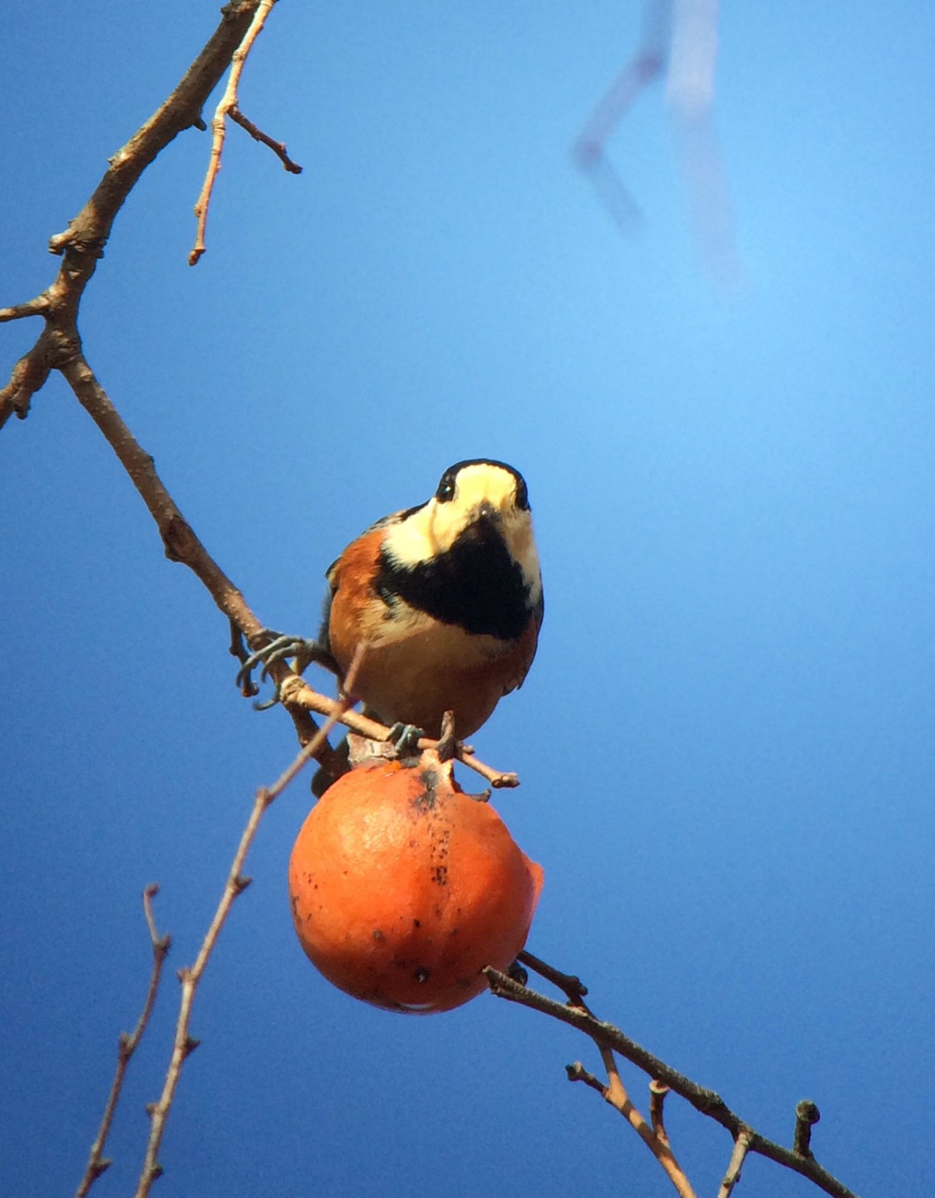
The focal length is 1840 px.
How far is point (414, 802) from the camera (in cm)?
38.2
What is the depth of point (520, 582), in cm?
49.6
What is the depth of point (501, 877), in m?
0.380
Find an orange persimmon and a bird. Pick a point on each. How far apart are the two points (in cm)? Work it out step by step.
Orange persimmon: pixel (409, 888), depth ≈ 37.4 cm
Bird: pixel (440, 602), depth ≈ 49.1 cm
Difference across the image ≈ 5.8 cm
Depth difference = 49.1 − 37.4 = 11.7 cm
Distance = √(difference across the image² + depth difference²) = √(5.8² + 11.7²) = 13.1 cm
